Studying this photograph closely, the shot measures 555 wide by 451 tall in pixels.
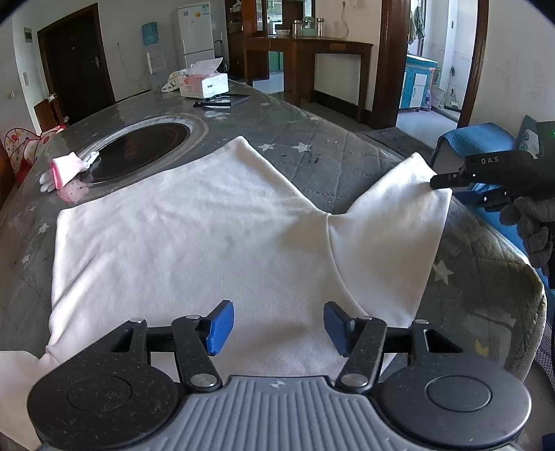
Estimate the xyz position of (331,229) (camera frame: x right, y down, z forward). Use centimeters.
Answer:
(4.6, -1.3, 22.5)

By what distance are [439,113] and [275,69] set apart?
2.613 meters

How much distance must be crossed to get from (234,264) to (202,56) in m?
4.131

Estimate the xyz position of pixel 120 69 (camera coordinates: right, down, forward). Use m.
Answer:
(-2.481, -2.723, 2.739)

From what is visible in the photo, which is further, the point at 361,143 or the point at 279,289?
the point at 361,143

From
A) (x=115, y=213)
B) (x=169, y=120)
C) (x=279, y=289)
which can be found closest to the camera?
(x=279, y=289)

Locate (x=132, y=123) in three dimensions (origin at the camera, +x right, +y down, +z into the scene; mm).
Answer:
(-366, -300, 514)

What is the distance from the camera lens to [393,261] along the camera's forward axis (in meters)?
0.210

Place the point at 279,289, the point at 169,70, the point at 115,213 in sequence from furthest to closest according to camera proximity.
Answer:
the point at 169,70 > the point at 115,213 > the point at 279,289

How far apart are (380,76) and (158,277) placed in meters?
2.232

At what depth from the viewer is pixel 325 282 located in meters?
0.190

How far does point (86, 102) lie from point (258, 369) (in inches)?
182.55

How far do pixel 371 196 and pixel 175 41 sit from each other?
430.0 cm

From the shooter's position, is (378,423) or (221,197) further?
(221,197)

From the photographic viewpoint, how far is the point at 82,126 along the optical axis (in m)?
0.608

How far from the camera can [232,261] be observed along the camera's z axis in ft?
0.686

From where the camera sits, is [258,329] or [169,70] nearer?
[258,329]

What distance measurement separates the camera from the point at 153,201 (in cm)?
27.0

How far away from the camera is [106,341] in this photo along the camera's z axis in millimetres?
68

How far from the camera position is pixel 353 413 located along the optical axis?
4.8 centimetres

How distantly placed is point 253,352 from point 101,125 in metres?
0.773

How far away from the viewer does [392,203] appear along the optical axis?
0.257m

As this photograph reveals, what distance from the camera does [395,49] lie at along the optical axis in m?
1.474
